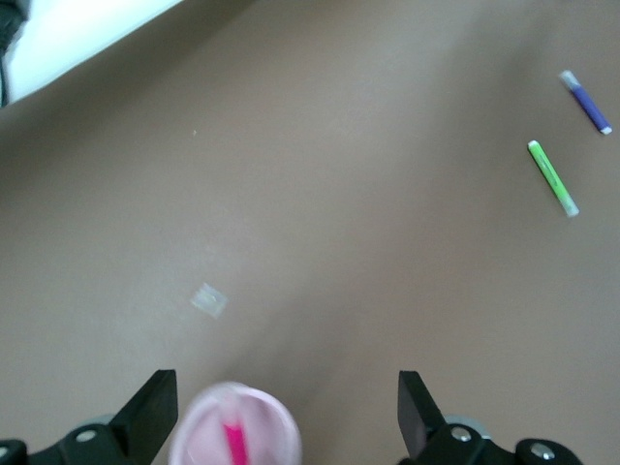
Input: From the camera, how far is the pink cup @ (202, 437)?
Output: about 0.31 m
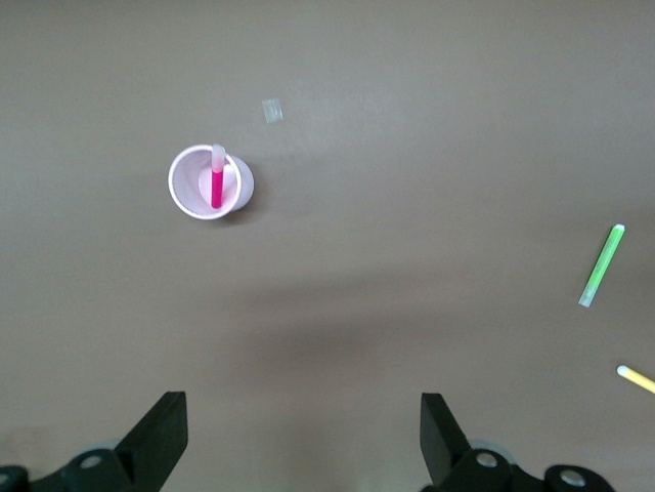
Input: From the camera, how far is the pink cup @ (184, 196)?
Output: about 0.52 m
